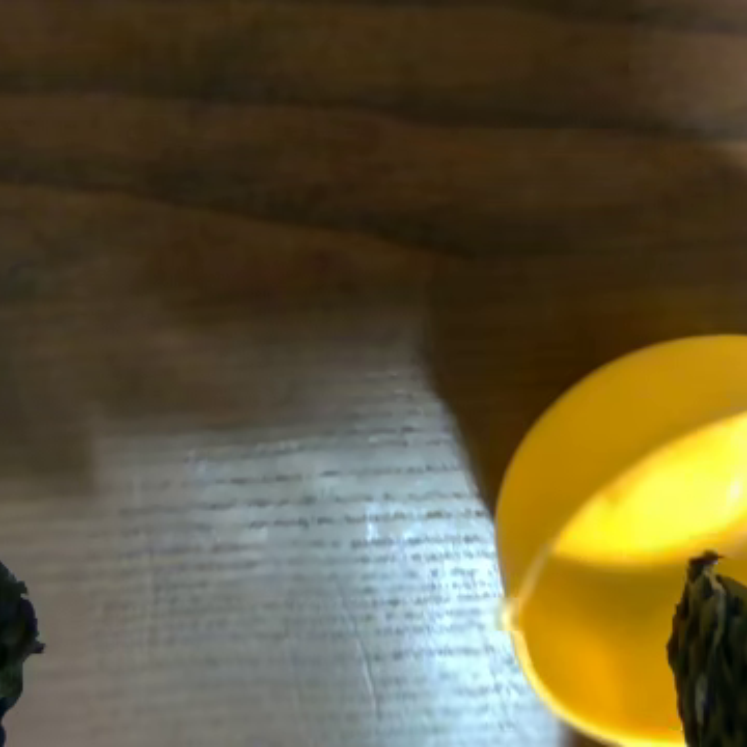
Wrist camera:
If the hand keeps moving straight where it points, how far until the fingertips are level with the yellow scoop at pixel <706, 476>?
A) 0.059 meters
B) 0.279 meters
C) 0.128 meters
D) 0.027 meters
D

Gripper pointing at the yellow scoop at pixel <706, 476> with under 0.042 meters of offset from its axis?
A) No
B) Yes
A

